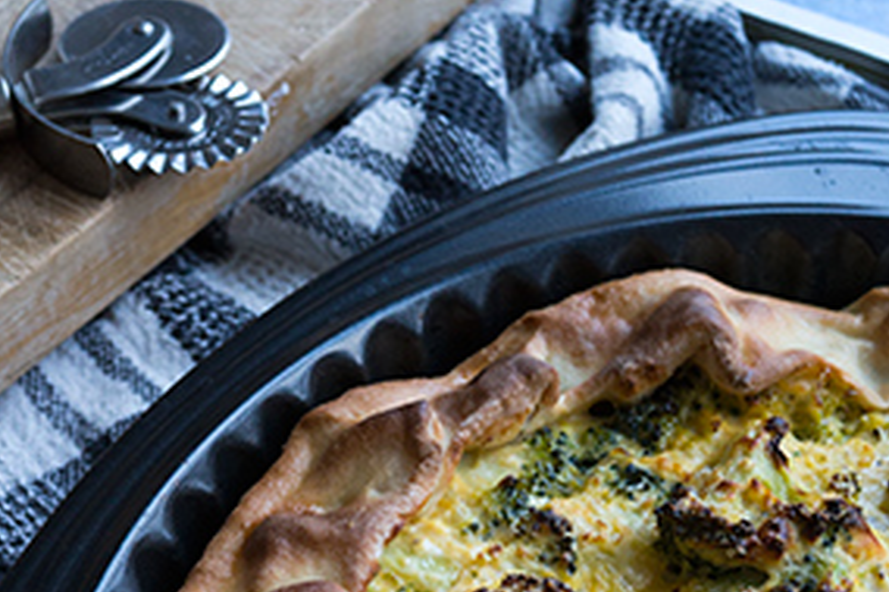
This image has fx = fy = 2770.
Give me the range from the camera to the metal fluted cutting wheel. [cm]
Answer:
about 64.3 cm
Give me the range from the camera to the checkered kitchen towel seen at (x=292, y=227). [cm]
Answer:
about 67.1 cm
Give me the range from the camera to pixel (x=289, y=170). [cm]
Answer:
about 67.3 cm
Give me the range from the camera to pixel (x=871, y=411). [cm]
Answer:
about 58.4 cm
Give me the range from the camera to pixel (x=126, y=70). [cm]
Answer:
about 64.7 cm
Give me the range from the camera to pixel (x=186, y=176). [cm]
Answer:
about 65.4 cm
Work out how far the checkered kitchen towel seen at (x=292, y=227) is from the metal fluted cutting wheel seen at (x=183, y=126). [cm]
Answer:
about 4.2 cm
